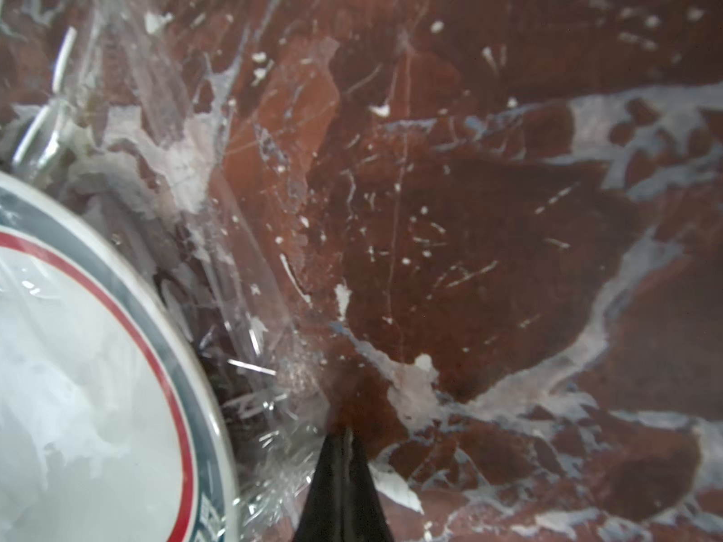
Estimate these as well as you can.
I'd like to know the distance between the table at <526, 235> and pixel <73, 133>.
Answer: 13.7 centimeters.
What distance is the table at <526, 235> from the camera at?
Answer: 8.2 centimeters.
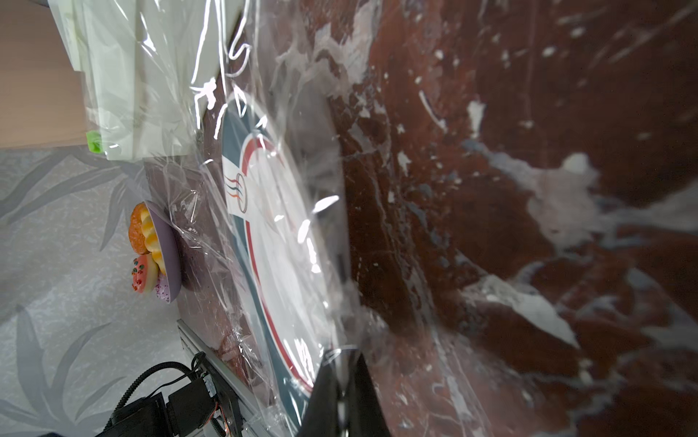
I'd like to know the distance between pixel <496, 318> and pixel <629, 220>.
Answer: 4.4 centimeters.
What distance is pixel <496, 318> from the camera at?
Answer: 8.6 centimeters.
